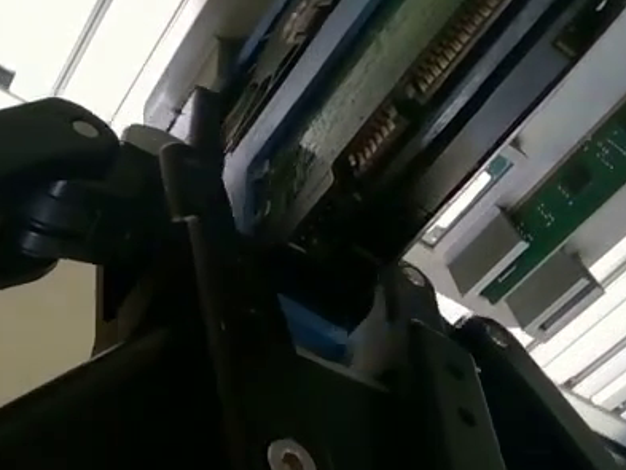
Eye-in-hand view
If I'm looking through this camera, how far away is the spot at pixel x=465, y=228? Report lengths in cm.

~27.3cm

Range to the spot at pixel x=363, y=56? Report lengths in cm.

~11.9cm

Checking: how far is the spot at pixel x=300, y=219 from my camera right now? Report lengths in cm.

~11.5cm

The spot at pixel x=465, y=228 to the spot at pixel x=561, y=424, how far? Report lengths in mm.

~174mm

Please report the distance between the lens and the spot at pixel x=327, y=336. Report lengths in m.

~0.115m

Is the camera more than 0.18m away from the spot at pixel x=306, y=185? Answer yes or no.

no

